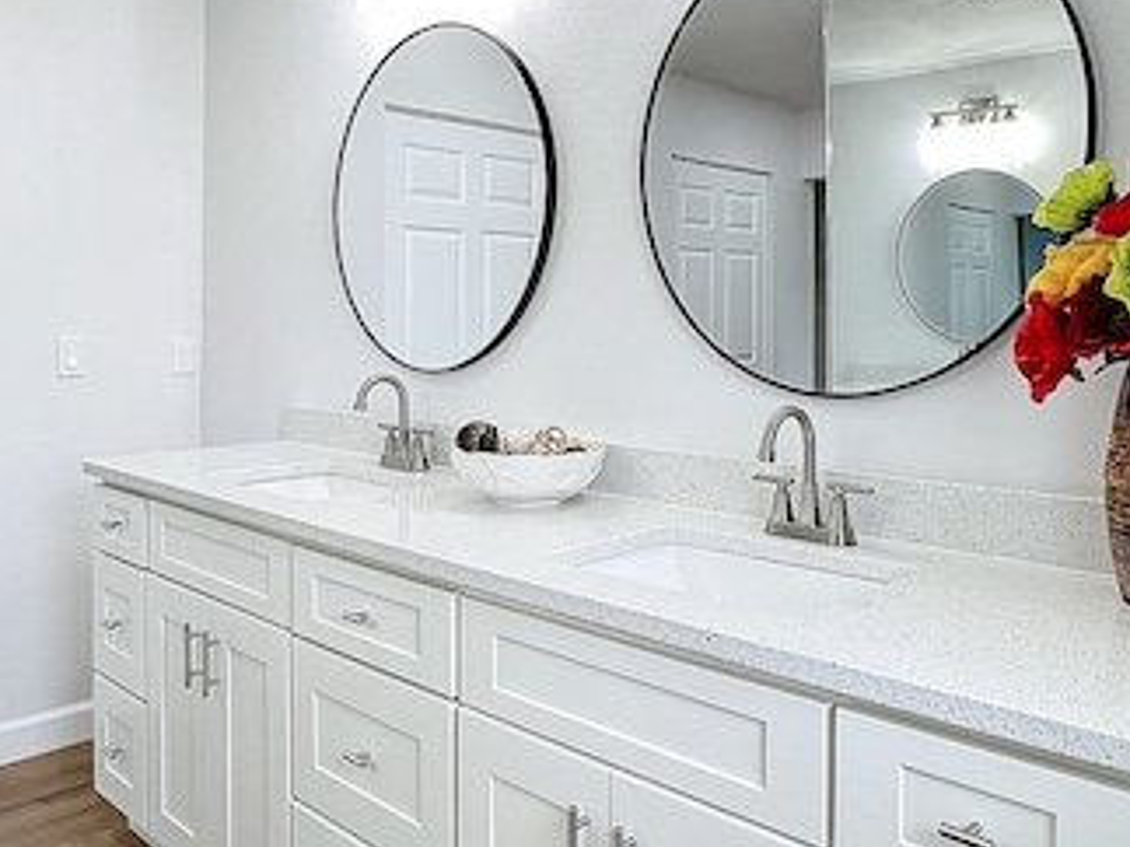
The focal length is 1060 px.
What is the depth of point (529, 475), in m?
1.979
